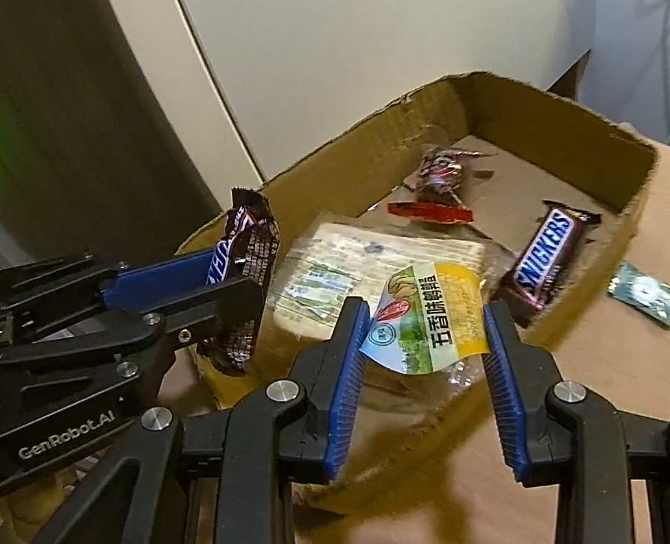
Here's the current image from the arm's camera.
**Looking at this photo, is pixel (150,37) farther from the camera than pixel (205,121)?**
No

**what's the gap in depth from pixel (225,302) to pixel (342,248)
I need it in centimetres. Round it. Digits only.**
8

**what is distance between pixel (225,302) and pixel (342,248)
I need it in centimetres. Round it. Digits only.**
9

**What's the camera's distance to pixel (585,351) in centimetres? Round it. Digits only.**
19

